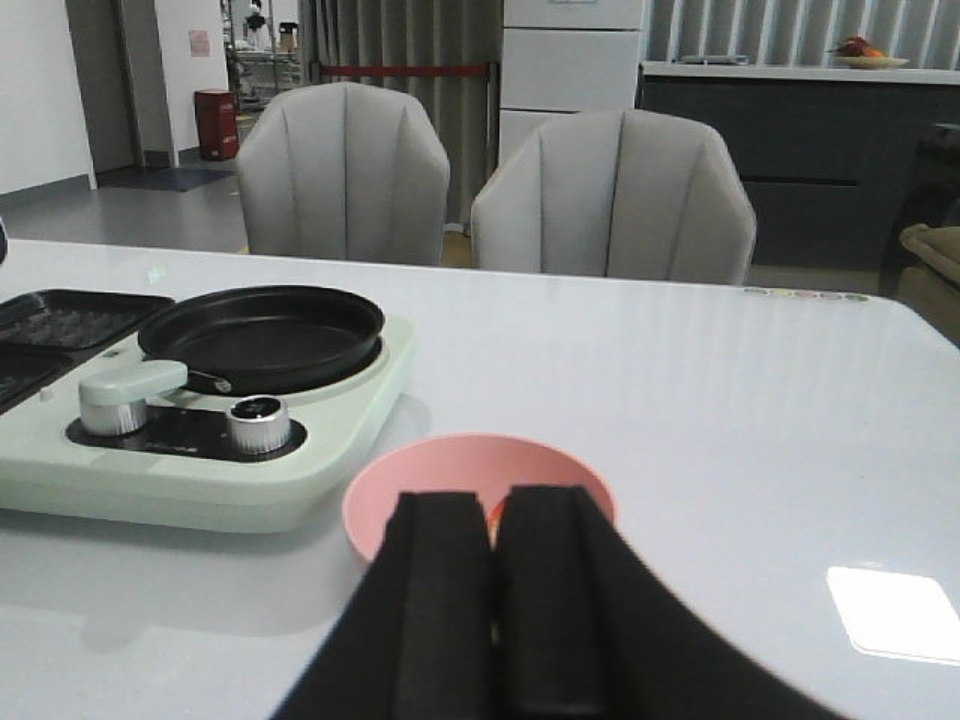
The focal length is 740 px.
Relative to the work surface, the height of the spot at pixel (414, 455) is 6 cm.
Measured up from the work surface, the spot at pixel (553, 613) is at 21 cm.
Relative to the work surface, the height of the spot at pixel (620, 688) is 21 cm.
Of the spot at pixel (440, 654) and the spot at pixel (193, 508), the spot at pixel (440, 654) is higher.
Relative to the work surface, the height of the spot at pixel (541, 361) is 0 cm.
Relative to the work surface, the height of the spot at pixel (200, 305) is 8 cm.
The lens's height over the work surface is 27 cm.
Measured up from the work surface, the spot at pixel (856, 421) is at 0 cm.
